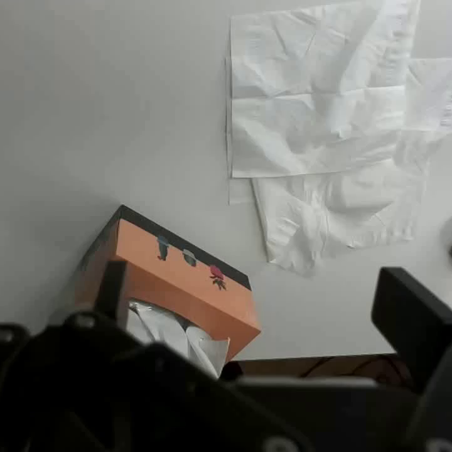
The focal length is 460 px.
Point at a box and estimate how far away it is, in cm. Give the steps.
Position in the image: (180, 278)
Endpoints: (89, 248), (252, 339)
Apparent span = √((252 - 89)² + (339 - 248)²) = 187 px
Physical span ≈ 26.1 cm
Depth = focal length × physical span / apparent span = 460 × 26.1 / 187 = 64.2 cm
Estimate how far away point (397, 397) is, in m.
0.092
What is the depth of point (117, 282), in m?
0.138
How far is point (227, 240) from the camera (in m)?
0.700
